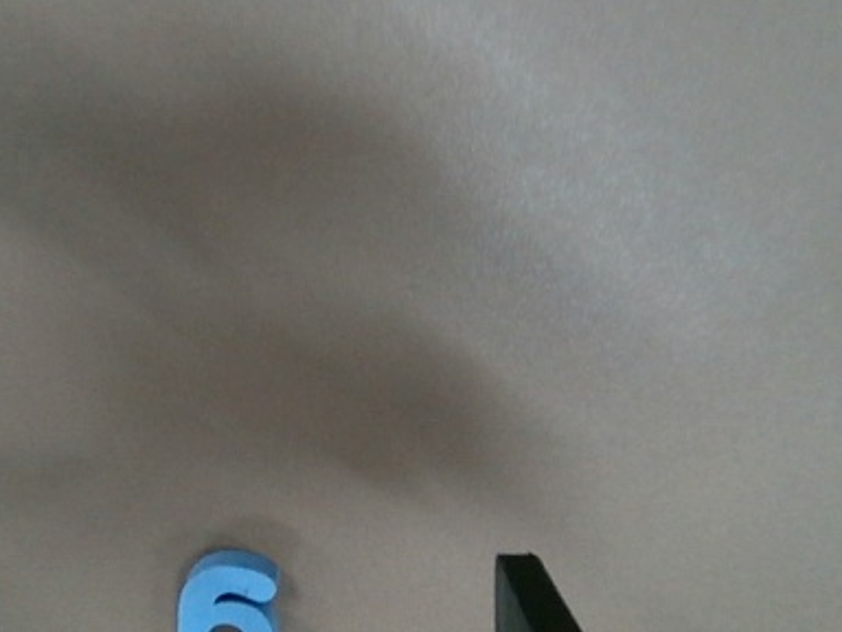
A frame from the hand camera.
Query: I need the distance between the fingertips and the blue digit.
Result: around 5.2 cm
